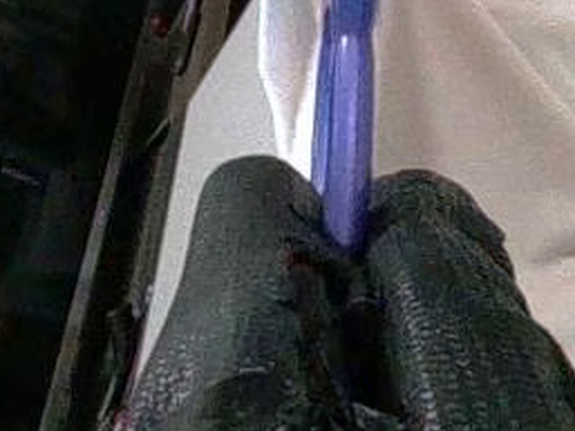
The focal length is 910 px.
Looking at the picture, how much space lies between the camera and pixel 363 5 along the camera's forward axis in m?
0.092

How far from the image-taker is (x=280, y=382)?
0.199 ft

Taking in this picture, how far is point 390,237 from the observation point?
8.2cm

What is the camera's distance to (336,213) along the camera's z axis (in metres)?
0.089

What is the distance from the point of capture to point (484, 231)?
0.289 feet

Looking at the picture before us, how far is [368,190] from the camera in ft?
0.300

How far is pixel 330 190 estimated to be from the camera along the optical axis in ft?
0.298
